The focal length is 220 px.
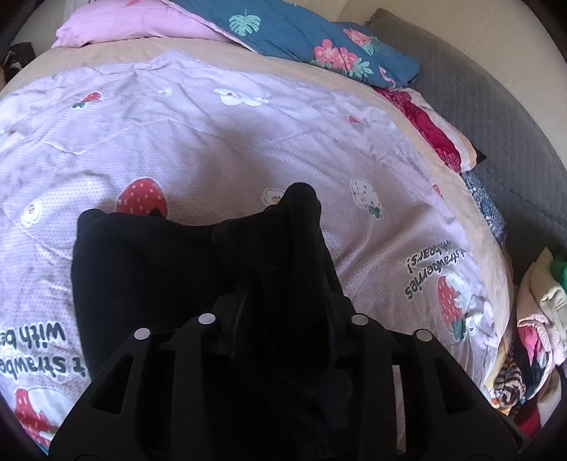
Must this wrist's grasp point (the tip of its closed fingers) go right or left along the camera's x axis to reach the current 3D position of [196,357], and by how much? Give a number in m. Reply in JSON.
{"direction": "left", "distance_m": 0.026}

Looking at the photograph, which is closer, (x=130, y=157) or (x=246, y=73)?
(x=130, y=157)

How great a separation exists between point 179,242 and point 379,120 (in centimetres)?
58.2

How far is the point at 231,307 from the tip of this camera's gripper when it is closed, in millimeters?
52

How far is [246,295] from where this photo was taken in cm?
9.2

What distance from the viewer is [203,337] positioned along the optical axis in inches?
2.54

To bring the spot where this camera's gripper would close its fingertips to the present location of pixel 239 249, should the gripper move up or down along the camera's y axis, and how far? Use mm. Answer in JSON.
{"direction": "up", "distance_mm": 20}

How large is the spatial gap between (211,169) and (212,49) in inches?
22.65

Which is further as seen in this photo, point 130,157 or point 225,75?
point 225,75

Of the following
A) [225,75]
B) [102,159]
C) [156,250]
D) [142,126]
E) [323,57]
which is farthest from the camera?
[323,57]

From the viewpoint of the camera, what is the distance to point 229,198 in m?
0.228

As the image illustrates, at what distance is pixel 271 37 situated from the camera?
551mm

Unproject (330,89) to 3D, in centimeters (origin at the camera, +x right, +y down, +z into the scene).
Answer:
(14.0, -40.5, 54.6)

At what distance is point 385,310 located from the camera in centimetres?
22.1

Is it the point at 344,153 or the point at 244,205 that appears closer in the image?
the point at 244,205

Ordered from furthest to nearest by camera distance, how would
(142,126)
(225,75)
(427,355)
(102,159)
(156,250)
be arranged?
(225,75), (142,126), (102,159), (156,250), (427,355)

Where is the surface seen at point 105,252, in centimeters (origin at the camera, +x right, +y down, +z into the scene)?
(-12.0, 1.8, 11.0)

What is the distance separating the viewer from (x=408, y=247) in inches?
11.22

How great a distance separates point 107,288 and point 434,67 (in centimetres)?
166.4

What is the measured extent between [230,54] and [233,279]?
686 mm

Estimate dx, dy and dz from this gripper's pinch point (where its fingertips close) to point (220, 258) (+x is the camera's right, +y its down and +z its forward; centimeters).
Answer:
(-4.1, -1.3, 0.9)

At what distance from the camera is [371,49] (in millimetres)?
697

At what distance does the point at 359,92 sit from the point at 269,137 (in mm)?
620

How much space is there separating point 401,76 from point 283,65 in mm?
733

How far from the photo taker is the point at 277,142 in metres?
0.299

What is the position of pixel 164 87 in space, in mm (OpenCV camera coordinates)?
(-208, -242, 285)

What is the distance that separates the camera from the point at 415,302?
0.244 m
